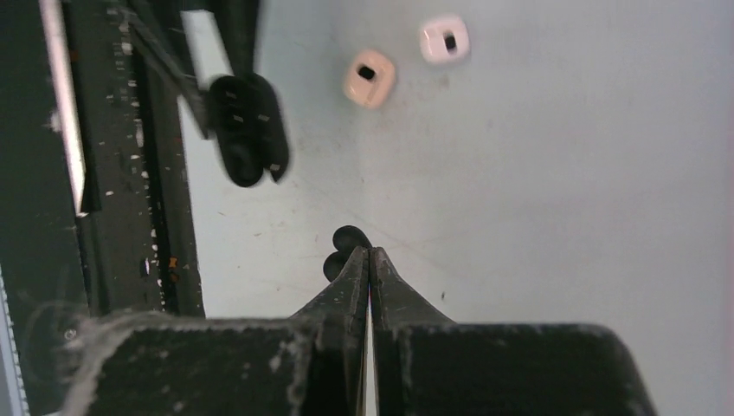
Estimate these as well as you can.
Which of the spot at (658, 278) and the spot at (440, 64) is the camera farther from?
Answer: spot at (658, 278)
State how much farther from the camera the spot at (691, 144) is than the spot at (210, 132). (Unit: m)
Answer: 0.275
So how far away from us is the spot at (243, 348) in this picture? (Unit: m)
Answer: 0.033
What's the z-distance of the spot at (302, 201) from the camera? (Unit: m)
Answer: 0.375
